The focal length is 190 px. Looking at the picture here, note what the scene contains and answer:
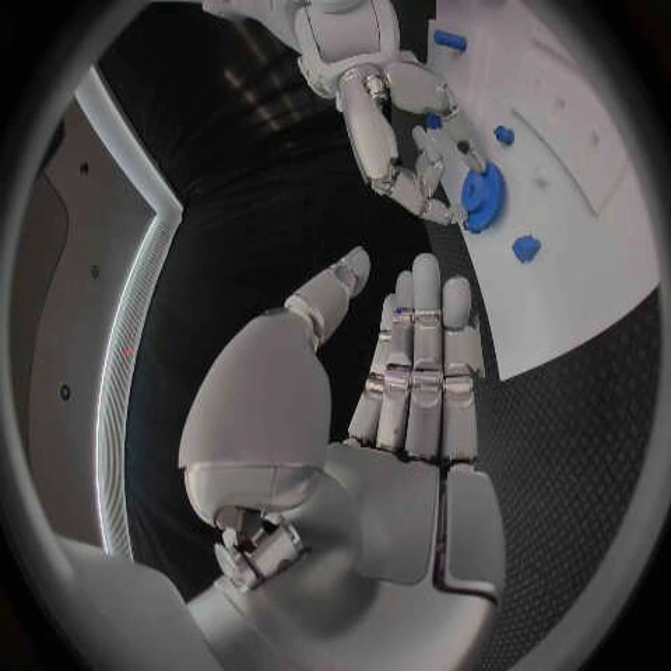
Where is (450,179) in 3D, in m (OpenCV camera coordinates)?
(0.180, -0.202, 0.239)

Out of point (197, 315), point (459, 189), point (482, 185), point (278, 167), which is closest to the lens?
point (482, 185)

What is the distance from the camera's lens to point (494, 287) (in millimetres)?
176

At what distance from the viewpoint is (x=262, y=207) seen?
1.120 metres

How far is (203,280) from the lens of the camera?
1.008 meters

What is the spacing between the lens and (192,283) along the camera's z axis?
1.026 metres

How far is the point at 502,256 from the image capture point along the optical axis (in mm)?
156

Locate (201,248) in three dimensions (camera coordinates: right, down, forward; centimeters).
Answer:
(-99.5, -51.1, 113.4)

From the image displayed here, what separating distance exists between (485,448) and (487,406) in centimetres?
4.8

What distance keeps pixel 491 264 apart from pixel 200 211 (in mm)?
2028

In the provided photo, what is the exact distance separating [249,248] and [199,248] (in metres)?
0.542

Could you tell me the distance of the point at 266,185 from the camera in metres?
1.211

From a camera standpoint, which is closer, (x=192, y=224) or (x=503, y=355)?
(x=503, y=355)

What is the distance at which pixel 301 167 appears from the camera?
119.0 cm

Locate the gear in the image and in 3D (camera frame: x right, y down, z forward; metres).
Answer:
(481, 196), at (0.158, -0.124, 0.156)

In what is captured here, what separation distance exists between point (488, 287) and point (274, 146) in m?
1.693

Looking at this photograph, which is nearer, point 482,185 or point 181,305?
point 482,185

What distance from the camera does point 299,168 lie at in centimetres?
118.7
